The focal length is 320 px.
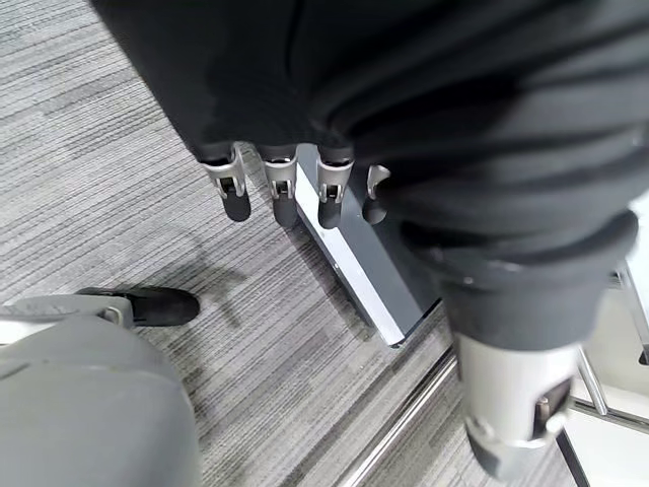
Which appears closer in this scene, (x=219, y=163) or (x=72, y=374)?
(x=219, y=163)

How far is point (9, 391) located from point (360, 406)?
646 mm

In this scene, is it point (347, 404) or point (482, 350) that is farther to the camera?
point (347, 404)

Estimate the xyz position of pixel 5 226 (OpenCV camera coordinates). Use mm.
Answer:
(-469, -50, 453)

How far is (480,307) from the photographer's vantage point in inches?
2.18

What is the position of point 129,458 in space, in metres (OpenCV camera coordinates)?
(-0.096, 0.093, 0.150)

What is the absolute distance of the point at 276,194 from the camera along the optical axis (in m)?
0.18

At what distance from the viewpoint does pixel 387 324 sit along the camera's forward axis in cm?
58.0

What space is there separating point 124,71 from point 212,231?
0.952 feet

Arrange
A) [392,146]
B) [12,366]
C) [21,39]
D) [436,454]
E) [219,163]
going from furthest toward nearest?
[436,454], [21,39], [12,366], [219,163], [392,146]

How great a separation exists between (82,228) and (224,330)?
27.5 centimetres

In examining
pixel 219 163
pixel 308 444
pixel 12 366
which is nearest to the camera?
pixel 219 163

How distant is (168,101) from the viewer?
0.07 m

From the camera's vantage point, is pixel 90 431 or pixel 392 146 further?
pixel 90 431

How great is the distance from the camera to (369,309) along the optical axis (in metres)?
0.57

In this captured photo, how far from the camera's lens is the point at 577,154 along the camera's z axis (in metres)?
0.04

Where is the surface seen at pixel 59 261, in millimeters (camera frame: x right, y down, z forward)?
(-413, 0, 482)

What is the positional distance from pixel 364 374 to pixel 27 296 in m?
0.61

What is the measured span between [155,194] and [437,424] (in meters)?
0.82

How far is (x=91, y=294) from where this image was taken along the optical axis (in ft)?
1.64

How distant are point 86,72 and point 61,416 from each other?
0.57 meters

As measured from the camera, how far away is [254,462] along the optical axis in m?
0.60

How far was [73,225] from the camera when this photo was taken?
1.609ft
